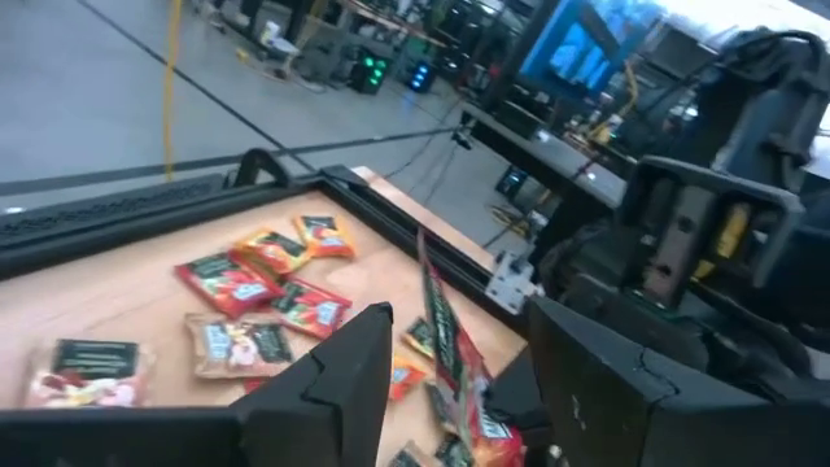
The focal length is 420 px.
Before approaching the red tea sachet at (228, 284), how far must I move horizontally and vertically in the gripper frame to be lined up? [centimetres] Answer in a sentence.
In gripper coordinates, pointing the fingers straight at the red tea sachet at (228, 284) calls for a shift of 17.8 cm to the left and 11.0 cm down.

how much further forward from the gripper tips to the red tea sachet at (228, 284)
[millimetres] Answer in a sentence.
Along the gripper's pointing direction, the red tea sachet at (228, 284) lies ahead of the fingertips by 236 mm.

